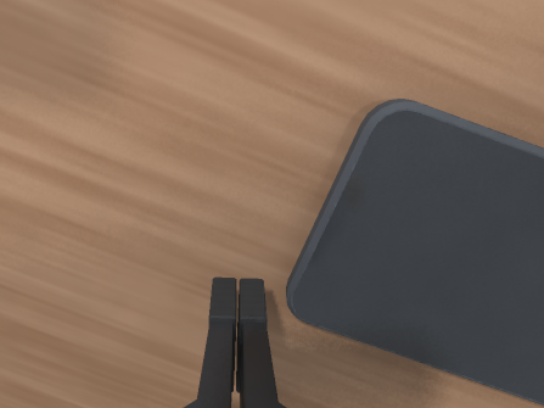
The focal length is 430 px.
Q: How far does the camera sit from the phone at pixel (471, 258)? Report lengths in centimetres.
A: Around 13.0 cm.
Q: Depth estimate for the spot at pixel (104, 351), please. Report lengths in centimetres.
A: Around 15.8 cm.
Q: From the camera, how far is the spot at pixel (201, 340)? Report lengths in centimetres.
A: Around 15.5 cm.
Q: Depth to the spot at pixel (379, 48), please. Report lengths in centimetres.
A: Around 11.6 cm.
